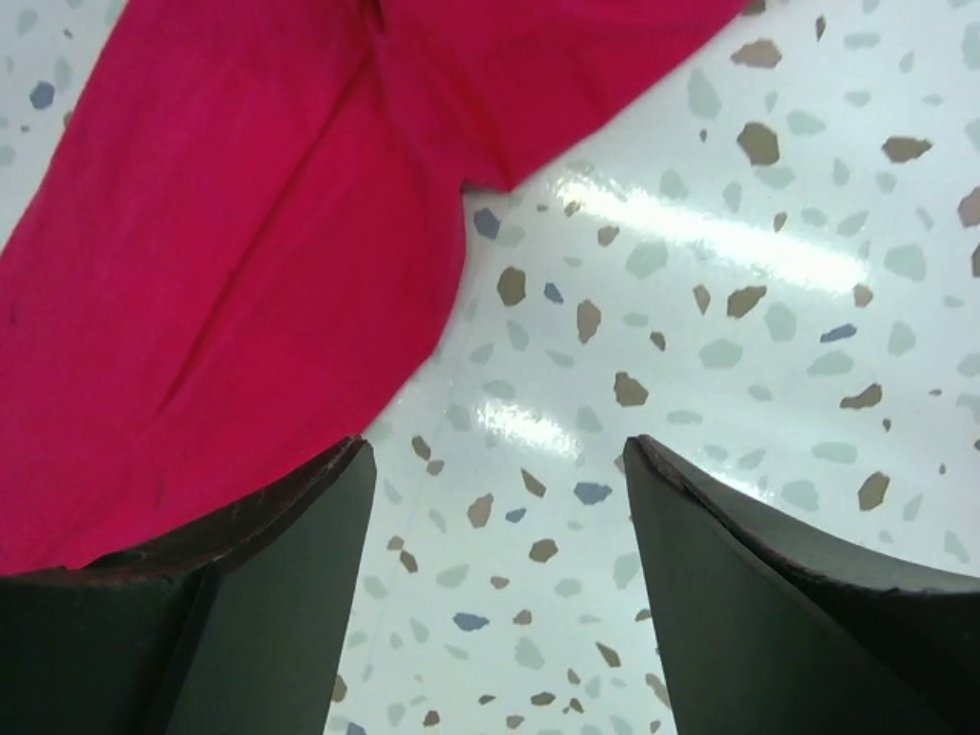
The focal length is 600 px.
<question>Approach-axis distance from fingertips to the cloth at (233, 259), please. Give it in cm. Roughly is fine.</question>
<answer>Measured along the approach axis, the fingertips are short of the cloth at (233, 259) by 16 centimeters.</answer>
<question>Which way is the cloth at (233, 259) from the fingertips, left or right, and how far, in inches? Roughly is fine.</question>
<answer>The off-center distance of the cloth at (233, 259) from the gripper centerline is 5 inches to the left.</answer>
